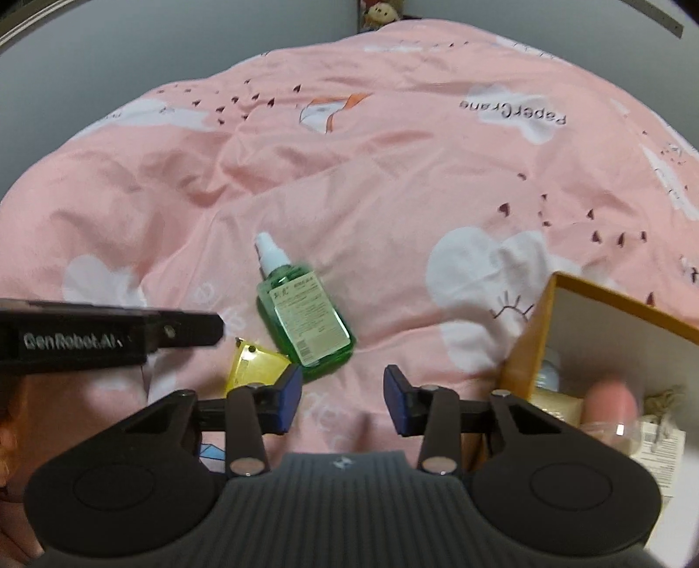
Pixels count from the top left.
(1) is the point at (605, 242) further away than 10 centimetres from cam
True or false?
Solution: True
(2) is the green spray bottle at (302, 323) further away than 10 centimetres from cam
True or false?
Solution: True
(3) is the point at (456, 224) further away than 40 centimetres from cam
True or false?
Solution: False
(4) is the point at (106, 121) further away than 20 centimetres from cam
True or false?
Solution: True
